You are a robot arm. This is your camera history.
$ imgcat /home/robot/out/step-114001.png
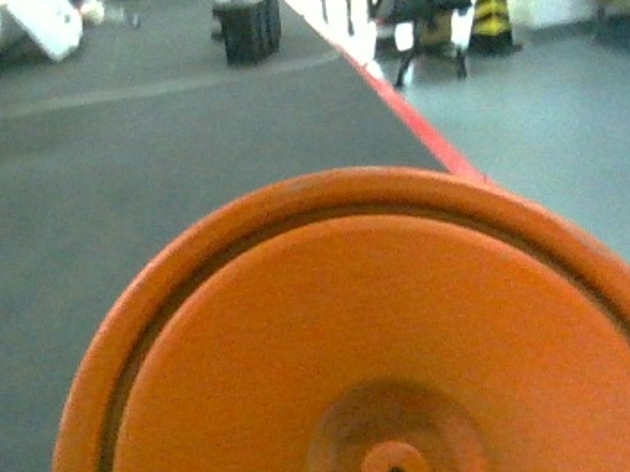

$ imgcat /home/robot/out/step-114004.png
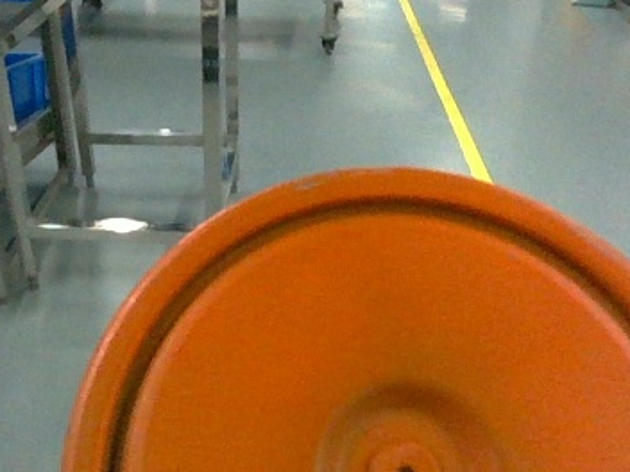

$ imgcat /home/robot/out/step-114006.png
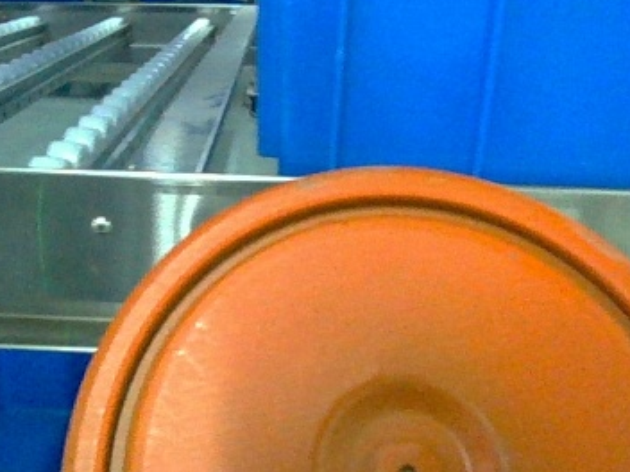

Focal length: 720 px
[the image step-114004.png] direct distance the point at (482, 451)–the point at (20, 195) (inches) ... 67.8
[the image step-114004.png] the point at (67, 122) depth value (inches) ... 83.9
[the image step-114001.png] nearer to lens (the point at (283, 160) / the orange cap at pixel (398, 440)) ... orange cap at pixel (398, 440)
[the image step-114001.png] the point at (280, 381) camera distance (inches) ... 3.0
